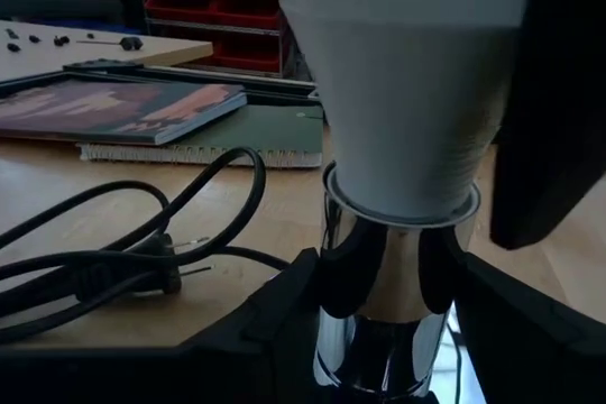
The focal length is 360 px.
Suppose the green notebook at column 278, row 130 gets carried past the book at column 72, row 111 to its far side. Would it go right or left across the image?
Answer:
left
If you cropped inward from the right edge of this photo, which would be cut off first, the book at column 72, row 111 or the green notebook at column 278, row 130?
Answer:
the green notebook
